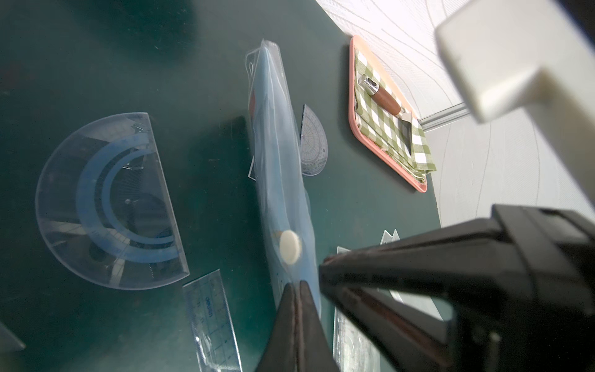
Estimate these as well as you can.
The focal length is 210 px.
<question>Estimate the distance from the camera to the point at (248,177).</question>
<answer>About 184 mm</answer>
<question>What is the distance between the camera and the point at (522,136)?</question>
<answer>About 512 mm</answer>
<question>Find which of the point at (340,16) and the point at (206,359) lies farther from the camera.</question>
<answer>The point at (340,16)</answer>
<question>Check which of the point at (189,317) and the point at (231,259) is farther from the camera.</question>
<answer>The point at (231,259)</answer>
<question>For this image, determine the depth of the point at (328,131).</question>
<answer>About 287 mm</answer>
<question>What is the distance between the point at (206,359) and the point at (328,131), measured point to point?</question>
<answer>About 251 mm</answer>
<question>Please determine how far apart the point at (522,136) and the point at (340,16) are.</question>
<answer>About 528 mm</answer>
